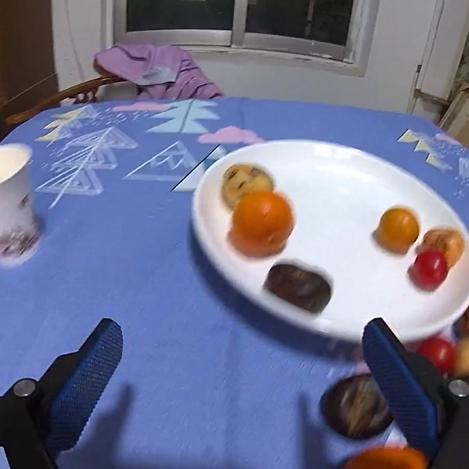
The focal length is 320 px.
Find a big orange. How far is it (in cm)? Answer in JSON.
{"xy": [262, 217], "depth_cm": 21.6}
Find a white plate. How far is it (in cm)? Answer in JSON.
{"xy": [339, 192], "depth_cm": 32.5}
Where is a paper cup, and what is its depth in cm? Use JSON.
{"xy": [4, 210], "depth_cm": 18.5}
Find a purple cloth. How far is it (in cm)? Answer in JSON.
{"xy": [164, 73], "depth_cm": 91.2}
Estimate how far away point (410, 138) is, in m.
0.505
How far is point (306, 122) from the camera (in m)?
0.479
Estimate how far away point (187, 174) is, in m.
0.341
